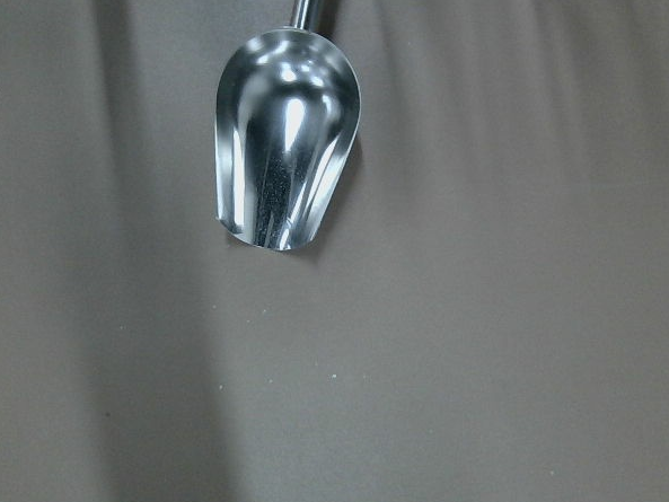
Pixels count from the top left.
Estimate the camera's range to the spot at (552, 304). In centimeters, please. Approximately 39.4 centimeters.
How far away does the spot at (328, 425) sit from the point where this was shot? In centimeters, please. Approximately 38.0 centimeters.
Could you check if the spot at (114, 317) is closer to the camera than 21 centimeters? No.
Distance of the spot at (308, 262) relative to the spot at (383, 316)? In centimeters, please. Approximately 6.8 centimeters.
